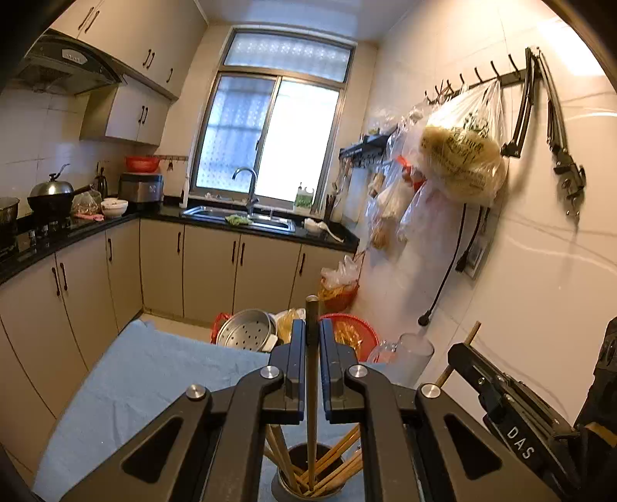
Along the camera's viewing axis, the surface at x=349, y=408 is 0.066 meters out.
The scene depth at the surface at x=488, y=340 is 0.405 meters.
Measured from the camera, the surface at x=189, y=342 is 0.466 meters away.
Seen from the camera, the surface at x=338, y=181 lies at a depth of 1.703 meters.
Of the surface at x=214, y=304 and the surface at x=386, y=122, the one with the larger depth is the surface at x=214, y=304.
Seen from the camera, the surface at x=135, y=208 lies at a depth of 1.193 meters.
